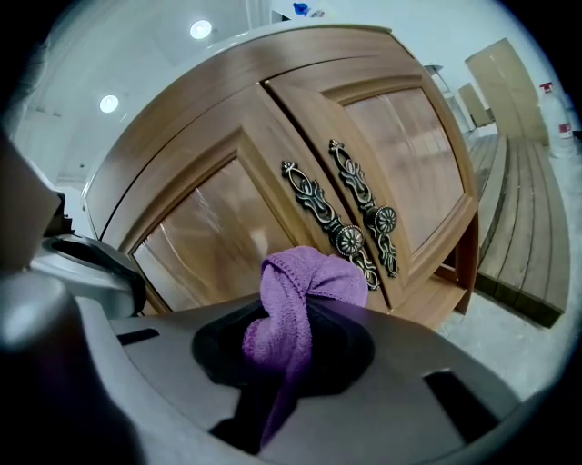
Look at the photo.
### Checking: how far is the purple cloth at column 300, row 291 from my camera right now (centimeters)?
about 7.9 cm

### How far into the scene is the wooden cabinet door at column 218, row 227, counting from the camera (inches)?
about 4.3 in

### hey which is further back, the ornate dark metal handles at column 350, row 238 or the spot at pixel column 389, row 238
the spot at pixel column 389, row 238

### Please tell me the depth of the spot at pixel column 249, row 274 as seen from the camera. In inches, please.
about 4.7 in

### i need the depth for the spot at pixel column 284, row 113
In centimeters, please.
about 9.1 cm

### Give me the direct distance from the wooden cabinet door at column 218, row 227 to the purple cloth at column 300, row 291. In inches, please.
about 3.3 in

